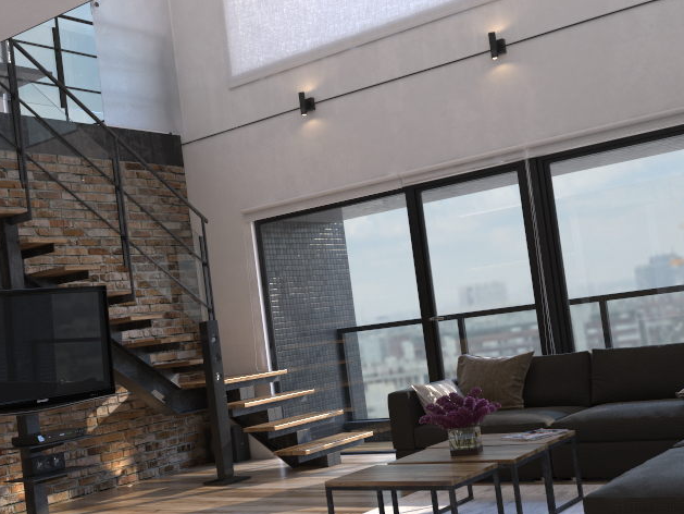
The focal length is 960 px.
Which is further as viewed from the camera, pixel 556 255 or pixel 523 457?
pixel 556 255

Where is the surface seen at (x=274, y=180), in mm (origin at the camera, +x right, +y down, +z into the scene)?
(-571, -647, 8166)

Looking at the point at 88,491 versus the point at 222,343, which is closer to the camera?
the point at 88,491

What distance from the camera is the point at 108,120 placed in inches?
316

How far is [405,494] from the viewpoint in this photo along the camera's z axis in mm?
5669

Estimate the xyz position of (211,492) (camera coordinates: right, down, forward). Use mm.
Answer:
(-913, 1646, 6685)

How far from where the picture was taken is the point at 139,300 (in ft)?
26.5

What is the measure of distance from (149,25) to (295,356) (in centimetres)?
321

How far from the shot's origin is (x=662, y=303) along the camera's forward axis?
6.40 m

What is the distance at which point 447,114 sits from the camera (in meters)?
7.21

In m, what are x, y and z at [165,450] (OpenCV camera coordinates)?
(-1.49, 1.63, 8.07)

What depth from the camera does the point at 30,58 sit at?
627 centimetres

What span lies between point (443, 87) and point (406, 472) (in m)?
3.76

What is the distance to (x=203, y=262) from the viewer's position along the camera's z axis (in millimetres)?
7354

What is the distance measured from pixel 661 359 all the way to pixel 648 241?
0.96m

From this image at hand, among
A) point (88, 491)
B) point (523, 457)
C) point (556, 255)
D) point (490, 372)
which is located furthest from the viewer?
point (88, 491)

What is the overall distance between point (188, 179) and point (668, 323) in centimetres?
440

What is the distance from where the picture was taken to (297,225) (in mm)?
8120

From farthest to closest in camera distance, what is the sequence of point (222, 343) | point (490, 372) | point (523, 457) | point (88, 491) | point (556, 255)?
point (222, 343) → point (88, 491) → point (556, 255) → point (490, 372) → point (523, 457)

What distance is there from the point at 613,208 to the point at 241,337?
3423mm

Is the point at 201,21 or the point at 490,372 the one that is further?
the point at 201,21

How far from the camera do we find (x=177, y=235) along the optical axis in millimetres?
7199

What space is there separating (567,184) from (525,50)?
99cm
